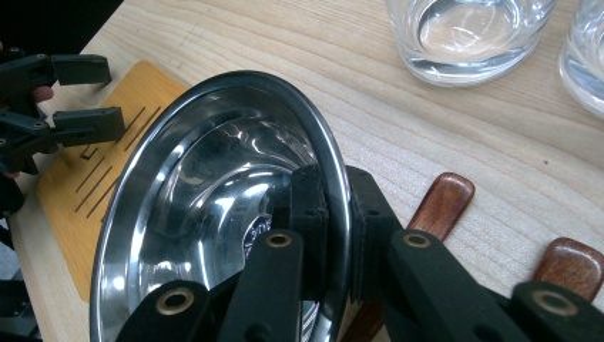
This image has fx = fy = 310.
From the viewpoint of this photo, pixel x=108, y=148 is 22.8cm away.
From the viewpoint of this photo, pixel x=520, y=232 is 11.6cm away.
From the viewpoint of this photo, pixel x=81, y=93 is 29.3cm away.
